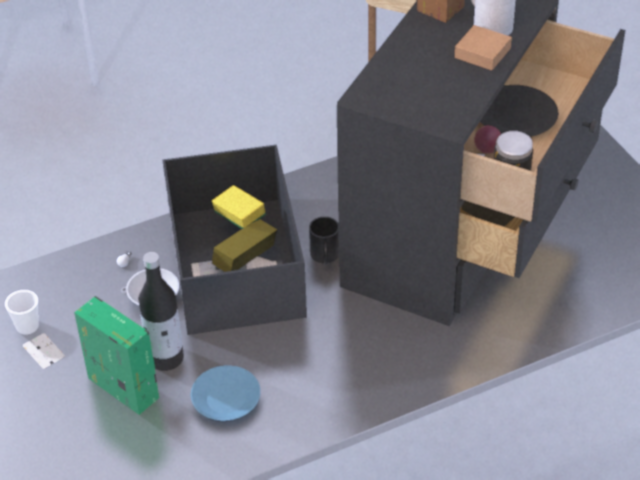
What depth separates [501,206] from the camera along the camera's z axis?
9.244ft

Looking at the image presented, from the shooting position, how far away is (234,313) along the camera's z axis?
306.2 cm

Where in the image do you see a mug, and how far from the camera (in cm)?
(324,239), 317.2 cm

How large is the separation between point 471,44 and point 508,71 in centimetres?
9.3

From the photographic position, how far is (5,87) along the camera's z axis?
504.2 cm

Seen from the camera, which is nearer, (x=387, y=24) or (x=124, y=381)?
(x=124, y=381)

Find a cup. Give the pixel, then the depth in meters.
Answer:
(23,311), 3.112 meters

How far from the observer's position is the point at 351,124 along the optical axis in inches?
111.16

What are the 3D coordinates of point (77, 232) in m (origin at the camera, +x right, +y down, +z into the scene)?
(-0.760, -0.023, 4.521)

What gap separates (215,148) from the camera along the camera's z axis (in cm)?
478.9

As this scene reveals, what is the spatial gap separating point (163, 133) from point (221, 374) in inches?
78.49

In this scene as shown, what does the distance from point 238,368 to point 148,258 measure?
0.326 metres

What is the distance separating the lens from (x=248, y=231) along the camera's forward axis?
3145 mm

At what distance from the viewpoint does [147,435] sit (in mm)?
2896

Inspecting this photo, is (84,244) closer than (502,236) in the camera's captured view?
No

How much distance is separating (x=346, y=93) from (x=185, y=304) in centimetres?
56.8

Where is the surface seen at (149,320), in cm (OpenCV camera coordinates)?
(-34.4, 16.2, 290.8)

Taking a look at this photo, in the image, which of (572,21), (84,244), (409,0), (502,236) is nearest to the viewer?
(502,236)

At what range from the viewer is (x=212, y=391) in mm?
2968
